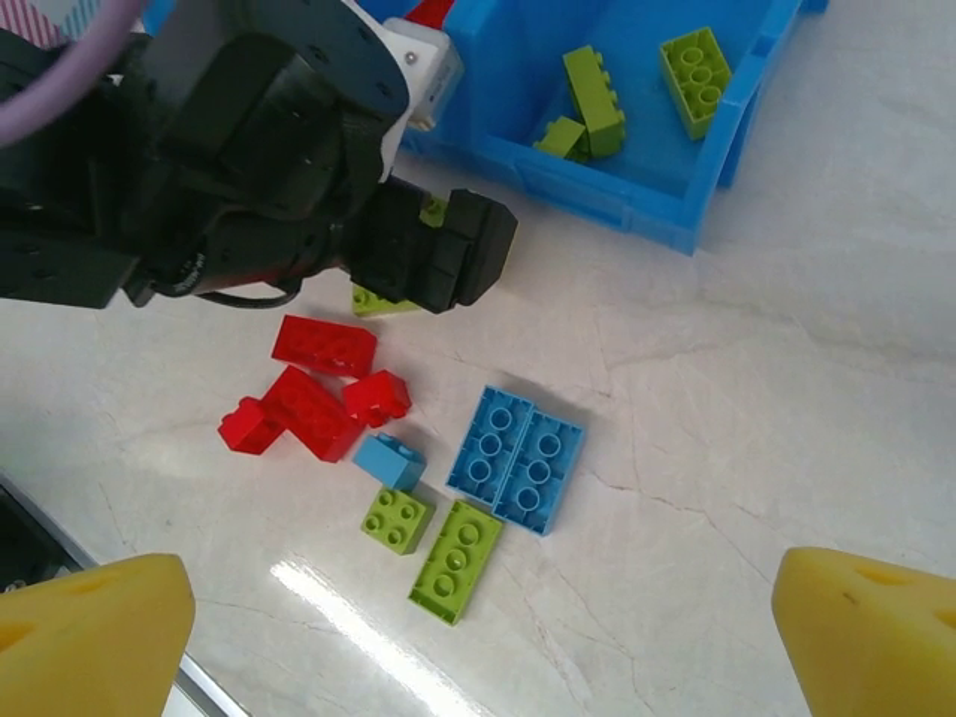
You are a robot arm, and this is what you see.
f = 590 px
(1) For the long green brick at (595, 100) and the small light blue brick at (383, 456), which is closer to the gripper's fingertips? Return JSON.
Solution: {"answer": "small light blue brick"}
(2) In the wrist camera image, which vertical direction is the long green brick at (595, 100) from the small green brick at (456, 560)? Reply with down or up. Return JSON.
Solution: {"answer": "up"}
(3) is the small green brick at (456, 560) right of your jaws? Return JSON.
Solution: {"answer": false}
